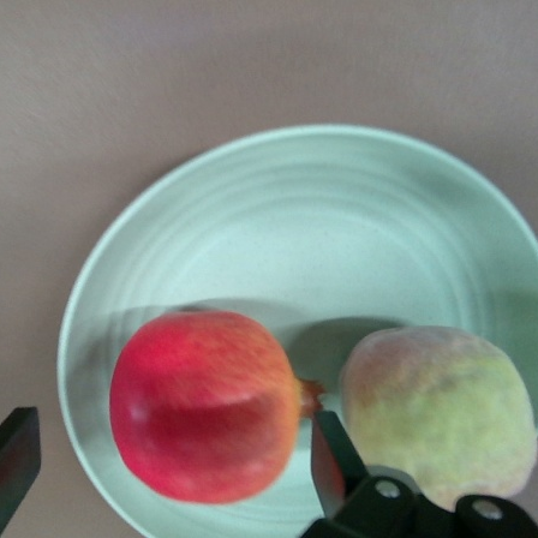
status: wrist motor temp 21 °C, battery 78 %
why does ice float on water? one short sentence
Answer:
Ice is less dense than liquid water, so it floats.
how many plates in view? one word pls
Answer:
One
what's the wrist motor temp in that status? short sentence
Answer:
The wrist motor temp is 21 °C.
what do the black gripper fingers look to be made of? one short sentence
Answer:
They look like black plastic or coated metal, with metal screws.
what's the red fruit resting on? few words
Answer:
a pale green plate
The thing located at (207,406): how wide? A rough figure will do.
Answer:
76 mm
